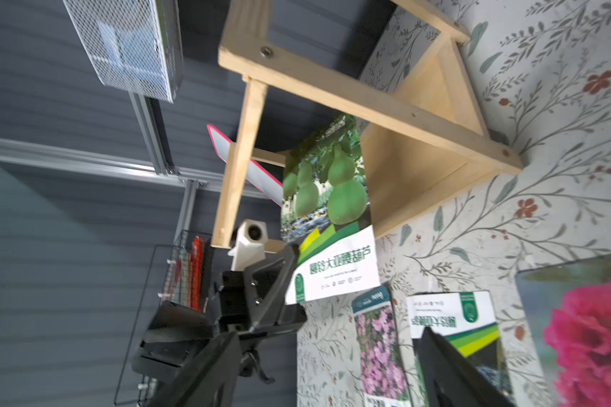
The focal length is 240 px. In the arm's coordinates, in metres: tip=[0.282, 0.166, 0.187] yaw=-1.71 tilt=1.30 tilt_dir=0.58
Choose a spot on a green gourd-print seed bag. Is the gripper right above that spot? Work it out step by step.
Green gourd-print seed bag: at (330, 185)
Going straight down, the gripper lands at: (580, 331)
Gap right in the image ≈ -0.110 m
Gap up in the image ≈ 0.121 m
Image right, in the arm's axes = (cos(yaw), sin(yaw)) = (cos(-1.71), sin(-1.71)) = (-0.139, -0.990)
Image up, in the arm's axes = (-sin(yaw), cos(yaw)) = (0.990, -0.139)
Move = gap right * image right + gap up * image up = -0.110 * (-0.139, -0.990) + 0.121 * (0.990, -0.139) = (0.135, 0.092) m
Target = tip + move = (0.282, 0.166) + (0.135, 0.092) = (0.417, 0.258) m
Length of the move = sqrt(0.135^2 + 0.092^2) = 0.163 m
Lined up (within 0.02 m)? 0.163 >= 0.02, so no
